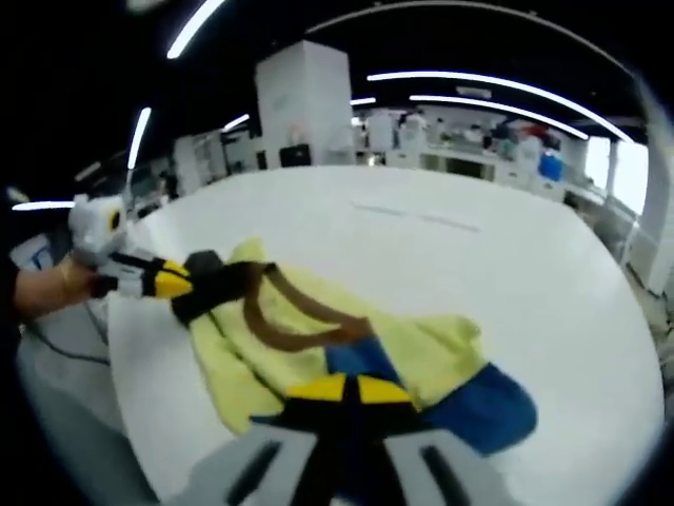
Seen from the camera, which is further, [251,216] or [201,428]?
[251,216]

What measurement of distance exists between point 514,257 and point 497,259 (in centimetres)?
4.1

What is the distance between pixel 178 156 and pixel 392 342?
679.9 cm

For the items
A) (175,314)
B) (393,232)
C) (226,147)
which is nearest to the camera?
(175,314)

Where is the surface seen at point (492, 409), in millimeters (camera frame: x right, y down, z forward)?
(80, 75, 83)

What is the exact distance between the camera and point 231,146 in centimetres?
495.2

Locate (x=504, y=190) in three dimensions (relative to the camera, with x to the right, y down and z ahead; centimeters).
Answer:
(61.6, -31.6, 64.6)

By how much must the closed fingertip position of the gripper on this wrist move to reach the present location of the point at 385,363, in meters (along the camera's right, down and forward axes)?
(0.019, 0.012, 0.024)

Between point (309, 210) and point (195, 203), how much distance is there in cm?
76.3

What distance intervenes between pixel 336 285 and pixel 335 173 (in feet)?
2.700

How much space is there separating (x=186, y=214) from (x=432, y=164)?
259.0 centimetres

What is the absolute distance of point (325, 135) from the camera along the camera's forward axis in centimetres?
252.0

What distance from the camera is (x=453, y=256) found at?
295 millimetres

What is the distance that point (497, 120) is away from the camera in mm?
4082

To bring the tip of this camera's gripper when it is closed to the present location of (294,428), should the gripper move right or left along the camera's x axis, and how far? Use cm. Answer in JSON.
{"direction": "left", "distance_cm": 2.9}

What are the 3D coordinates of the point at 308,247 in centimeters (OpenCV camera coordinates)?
(-6.0, -4.0, 35.1)

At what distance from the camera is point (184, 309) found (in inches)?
8.90

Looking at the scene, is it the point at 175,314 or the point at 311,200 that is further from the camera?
the point at 311,200

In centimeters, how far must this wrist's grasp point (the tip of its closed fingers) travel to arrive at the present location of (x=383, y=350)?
4.1

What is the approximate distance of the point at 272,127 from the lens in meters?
2.530

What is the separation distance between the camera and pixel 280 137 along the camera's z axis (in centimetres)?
255.4

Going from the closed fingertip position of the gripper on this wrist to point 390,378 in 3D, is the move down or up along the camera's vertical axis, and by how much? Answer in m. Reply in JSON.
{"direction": "down", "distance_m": 0.020}

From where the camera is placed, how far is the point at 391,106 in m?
5.223

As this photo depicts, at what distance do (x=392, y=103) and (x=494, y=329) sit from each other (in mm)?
7267

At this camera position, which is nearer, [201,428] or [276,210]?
[201,428]

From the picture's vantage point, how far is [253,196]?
2.412 feet

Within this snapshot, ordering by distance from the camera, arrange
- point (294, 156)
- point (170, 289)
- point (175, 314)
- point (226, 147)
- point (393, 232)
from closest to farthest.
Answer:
point (170, 289) < point (175, 314) < point (393, 232) < point (294, 156) < point (226, 147)
